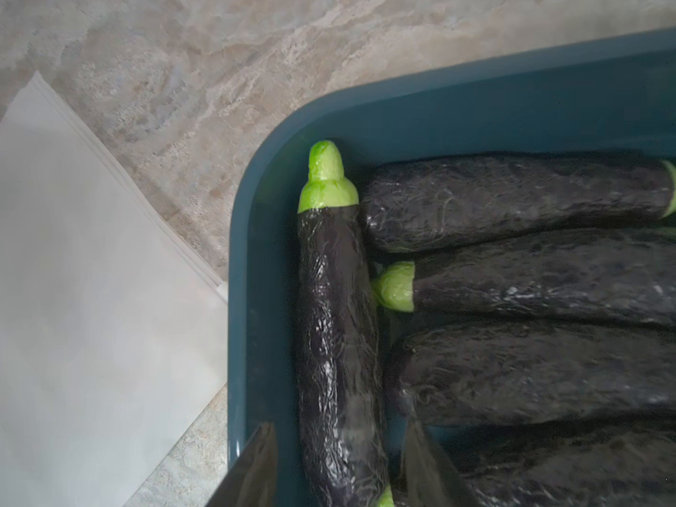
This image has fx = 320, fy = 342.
To bring the jaws onto the eggplant at (664, 276) vertically in the wrist view, the gripper should travel 23 mm up.
The axial distance from the jaws to the translucent sheet at (89, 357) is 93 mm.
The left/right displacement of the eggplant at (664, 276) relative to the tool tip is 131 mm to the right.
Depth-wise, along the approach, the eggplant at (664, 276) lies in front of the fingers by 49 mm.
